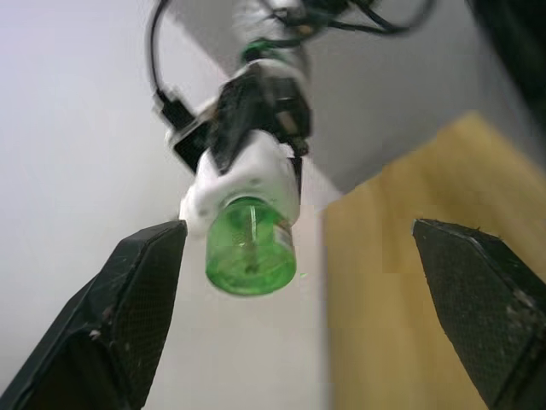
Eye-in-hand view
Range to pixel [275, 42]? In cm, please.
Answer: ~25.9cm.
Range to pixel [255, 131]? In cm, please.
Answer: ~16.5cm.
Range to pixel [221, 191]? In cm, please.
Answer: ~15.1cm.
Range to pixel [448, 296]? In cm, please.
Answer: ~8.3cm.
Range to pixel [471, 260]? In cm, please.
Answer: ~7.3cm.
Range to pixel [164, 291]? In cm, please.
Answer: ~8.0cm.
